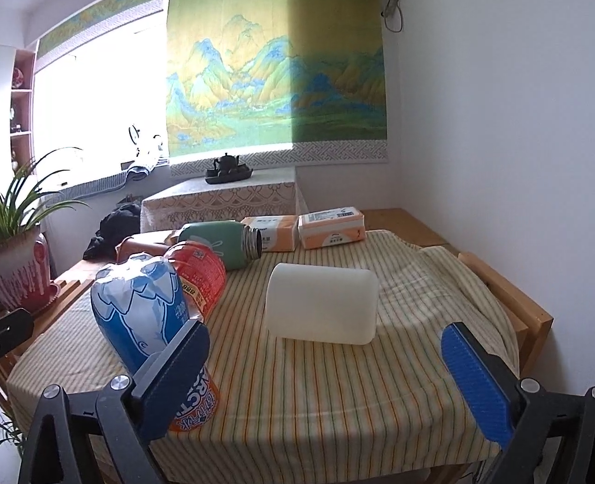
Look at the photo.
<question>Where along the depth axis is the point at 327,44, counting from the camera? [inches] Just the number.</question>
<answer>58.6</answer>
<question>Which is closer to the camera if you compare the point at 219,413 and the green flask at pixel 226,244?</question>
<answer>point at 219,413</answer>
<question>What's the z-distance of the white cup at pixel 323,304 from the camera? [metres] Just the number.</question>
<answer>0.239</answer>
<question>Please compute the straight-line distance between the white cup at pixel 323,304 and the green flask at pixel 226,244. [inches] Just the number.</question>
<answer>8.5</answer>
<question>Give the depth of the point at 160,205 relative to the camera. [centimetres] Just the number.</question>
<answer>115.6</answer>
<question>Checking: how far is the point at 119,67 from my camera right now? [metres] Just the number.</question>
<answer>1.822</answer>
